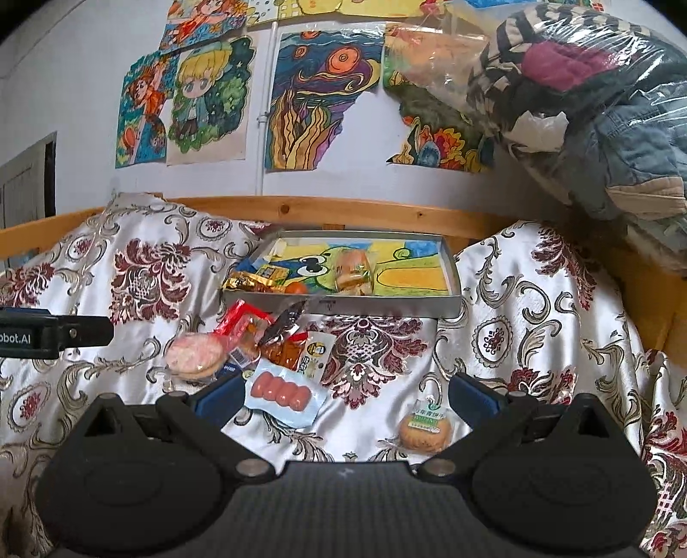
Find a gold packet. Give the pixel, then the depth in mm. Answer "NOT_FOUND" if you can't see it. (247, 281), 472 millimetres
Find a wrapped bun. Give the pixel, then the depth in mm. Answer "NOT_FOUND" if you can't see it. (354, 272), 439 millimetres
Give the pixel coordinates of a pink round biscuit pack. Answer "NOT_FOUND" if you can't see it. (193, 356)
